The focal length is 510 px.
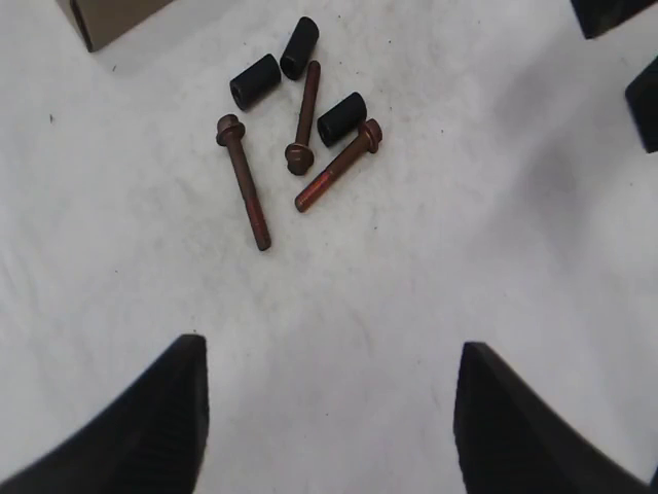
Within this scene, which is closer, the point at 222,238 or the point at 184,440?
the point at 184,440

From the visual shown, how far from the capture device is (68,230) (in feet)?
0.883

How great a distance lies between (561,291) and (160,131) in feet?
0.810

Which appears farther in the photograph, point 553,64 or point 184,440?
point 553,64

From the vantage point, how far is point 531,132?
32.8cm

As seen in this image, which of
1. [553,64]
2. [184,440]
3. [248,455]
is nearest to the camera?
[184,440]

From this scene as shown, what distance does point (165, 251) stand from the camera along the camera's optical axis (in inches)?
10.62

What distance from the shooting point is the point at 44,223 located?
26.9 centimetres

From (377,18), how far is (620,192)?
19.5 cm

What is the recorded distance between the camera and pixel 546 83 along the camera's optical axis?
0.344 meters

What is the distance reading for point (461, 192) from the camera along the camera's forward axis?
1.000ft

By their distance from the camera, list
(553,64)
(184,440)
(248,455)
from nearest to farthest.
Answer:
(184,440) < (248,455) < (553,64)

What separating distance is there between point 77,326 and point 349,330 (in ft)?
0.441

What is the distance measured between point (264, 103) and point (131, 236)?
0.114 meters

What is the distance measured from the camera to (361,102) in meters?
0.310

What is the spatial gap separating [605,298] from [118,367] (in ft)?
0.861

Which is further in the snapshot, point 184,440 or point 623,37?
point 623,37

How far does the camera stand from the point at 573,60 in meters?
0.355

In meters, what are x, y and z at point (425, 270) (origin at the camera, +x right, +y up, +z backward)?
(0.053, -0.025, -0.283)

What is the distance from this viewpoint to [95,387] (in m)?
0.242

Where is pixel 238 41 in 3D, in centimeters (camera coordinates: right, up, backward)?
(-5.9, 11.9, -33.0)

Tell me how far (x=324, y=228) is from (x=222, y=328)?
0.254ft

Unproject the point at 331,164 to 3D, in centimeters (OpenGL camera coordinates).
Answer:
(0.1, 3.6, -30.0)
